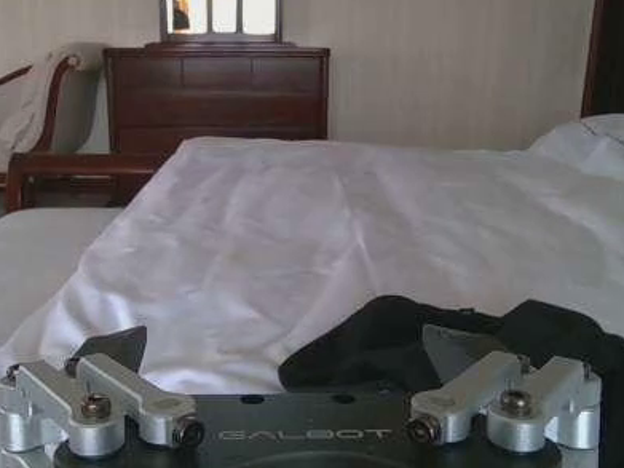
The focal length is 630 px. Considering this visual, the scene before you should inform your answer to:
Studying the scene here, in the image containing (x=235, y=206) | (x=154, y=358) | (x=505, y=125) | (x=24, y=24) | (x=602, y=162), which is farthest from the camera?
(x=505, y=125)

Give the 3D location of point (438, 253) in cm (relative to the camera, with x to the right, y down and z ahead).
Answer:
(17.8, 2.6, 92.4)

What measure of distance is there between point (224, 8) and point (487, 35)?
150.9 centimetres

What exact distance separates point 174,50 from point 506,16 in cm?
189.5

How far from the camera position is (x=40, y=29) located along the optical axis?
11.156ft

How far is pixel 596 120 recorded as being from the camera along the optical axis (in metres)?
1.836

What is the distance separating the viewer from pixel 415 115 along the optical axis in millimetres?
3728

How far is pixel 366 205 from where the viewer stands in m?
1.133

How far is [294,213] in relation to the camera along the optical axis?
1085 millimetres

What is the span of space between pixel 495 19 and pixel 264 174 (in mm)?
2754

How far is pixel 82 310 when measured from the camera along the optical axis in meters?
0.686

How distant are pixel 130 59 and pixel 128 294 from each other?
264.5 centimetres

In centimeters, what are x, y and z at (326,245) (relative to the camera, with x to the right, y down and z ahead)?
(1.9, 1.5, 92.8)

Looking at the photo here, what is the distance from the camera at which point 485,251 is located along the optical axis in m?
0.939

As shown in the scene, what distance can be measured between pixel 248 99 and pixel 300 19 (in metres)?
0.677

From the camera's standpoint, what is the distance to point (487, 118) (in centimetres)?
376.5

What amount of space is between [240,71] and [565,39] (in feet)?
6.257

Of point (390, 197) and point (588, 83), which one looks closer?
point (390, 197)

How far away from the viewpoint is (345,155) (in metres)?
1.598

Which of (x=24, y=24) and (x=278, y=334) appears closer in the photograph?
(x=278, y=334)

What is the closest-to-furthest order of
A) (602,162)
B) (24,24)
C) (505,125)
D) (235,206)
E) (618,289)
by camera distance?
(618,289) → (235,206) → (602,162) → (24,24) → (505,125)

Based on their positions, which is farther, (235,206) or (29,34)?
(29,34)

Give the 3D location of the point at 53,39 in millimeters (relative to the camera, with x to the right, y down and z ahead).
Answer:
(-1483, -1118, 3422)
